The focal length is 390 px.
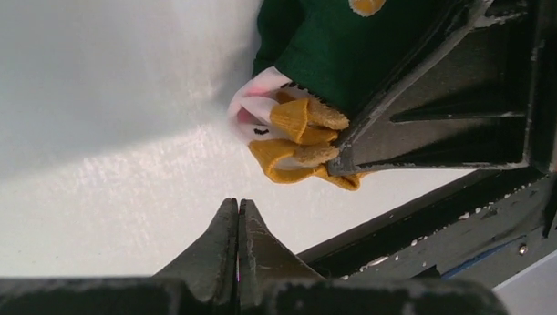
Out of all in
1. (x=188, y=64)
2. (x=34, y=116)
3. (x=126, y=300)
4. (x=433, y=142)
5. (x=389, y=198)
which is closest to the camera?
(x=126, y=300)

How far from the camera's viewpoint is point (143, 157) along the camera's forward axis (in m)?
0.167

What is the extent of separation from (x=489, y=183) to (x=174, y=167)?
27.3cm

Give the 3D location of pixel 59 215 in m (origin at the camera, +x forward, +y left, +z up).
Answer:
(0.159, 0.094, -0.025)

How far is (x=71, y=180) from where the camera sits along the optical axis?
156 mm

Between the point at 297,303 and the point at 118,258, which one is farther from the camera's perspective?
the point at 118,258

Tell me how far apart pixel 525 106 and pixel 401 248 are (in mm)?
165

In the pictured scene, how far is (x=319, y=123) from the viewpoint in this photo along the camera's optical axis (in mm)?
169

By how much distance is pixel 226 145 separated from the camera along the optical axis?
7.32 inches

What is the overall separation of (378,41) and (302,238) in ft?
0.410

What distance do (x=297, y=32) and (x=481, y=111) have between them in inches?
3.19

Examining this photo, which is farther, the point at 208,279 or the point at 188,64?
the point at 188,64

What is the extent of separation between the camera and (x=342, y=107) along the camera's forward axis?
0.581ft

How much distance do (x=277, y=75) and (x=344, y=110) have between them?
0.119 ft

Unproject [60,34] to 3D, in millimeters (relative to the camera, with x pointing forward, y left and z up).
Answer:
(132, 77, 44)

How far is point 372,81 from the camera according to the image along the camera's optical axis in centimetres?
17.8

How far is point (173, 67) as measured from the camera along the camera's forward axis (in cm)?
15.7

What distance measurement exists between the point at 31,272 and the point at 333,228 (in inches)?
6.65

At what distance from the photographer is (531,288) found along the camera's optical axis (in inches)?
18.07

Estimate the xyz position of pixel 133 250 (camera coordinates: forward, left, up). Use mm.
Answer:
(185, 71, -46)

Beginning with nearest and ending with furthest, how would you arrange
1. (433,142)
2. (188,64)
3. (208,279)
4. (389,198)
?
(208,279) < (188,64) < (433,142) < (389,198)

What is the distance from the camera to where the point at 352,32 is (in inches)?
6.58
